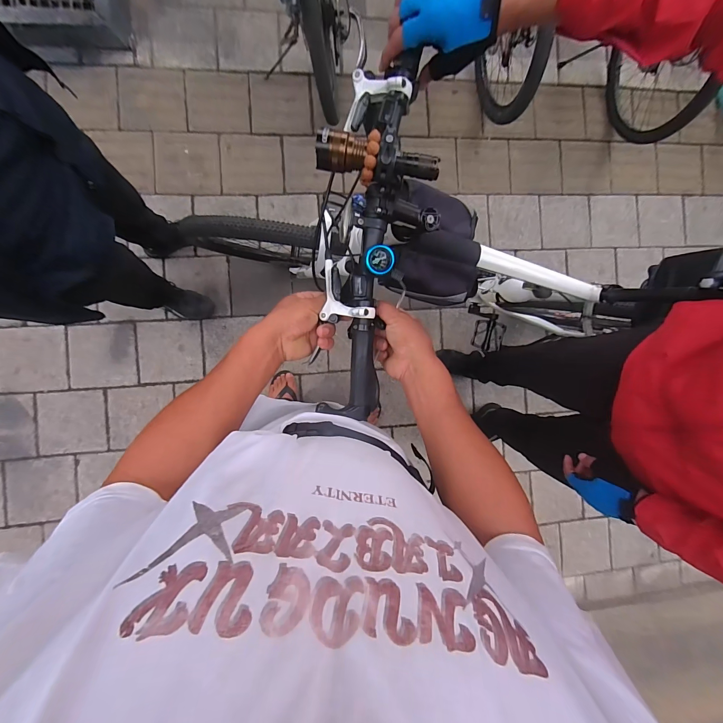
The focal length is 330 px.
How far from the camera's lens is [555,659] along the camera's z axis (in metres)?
0.209

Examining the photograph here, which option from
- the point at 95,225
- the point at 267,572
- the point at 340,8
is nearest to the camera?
the point at 267,572

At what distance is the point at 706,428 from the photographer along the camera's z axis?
0.413m

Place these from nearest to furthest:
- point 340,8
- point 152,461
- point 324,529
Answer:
point 324,529
point 152,461
point 340,8

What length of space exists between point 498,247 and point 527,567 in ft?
4.526

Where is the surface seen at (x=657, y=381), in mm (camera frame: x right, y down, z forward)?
(429, 29, 481)

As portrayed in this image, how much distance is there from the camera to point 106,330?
4.121 ft

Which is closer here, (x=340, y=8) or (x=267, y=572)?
(x=267, y=572)

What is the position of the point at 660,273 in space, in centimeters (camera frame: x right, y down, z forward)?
(67.3, -19.9, 74.8)

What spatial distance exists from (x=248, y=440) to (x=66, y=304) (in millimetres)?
515

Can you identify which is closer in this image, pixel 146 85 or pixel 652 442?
pixel 652 442

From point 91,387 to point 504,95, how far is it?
192.8cm

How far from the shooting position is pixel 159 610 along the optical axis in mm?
168

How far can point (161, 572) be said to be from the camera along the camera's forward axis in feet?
0.615

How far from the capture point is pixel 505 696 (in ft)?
0.556

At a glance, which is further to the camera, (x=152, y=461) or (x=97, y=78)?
(x=97, y=78)

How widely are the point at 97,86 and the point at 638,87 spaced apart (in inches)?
80.88

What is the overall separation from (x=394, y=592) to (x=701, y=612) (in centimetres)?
187.5

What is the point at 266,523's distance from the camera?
222 millimetres

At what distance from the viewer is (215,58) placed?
130.0cm

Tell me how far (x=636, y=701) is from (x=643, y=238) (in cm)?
180.6

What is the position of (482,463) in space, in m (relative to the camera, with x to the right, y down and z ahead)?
(0.147, 0.124, 0.404)

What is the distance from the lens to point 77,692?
14.2 cm
